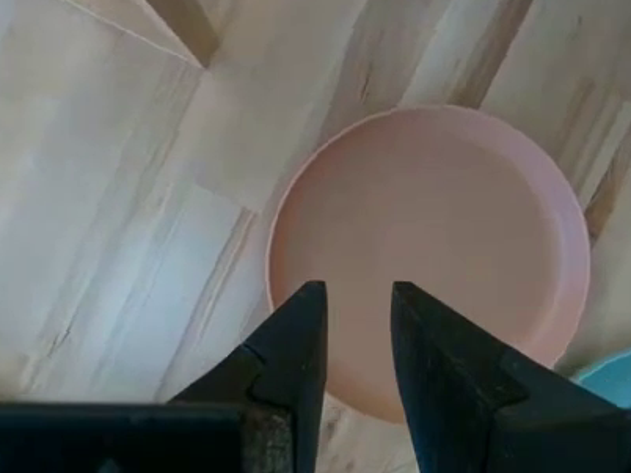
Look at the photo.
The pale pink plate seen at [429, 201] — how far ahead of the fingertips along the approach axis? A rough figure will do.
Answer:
8 in
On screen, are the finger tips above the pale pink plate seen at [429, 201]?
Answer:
no
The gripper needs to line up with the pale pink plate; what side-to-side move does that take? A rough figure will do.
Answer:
2 in right
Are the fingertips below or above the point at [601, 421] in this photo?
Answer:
above
